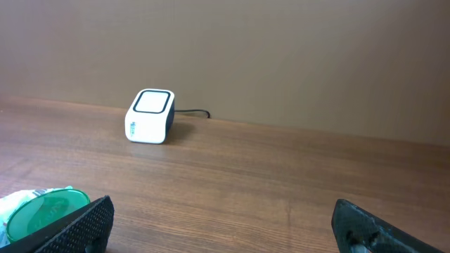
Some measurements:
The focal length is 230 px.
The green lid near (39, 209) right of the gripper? No.
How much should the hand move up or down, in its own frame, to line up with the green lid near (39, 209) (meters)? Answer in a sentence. According to the wrist camera, the green lid near (39, 209) sits relative to the claw's center line at 0.089 metres down.
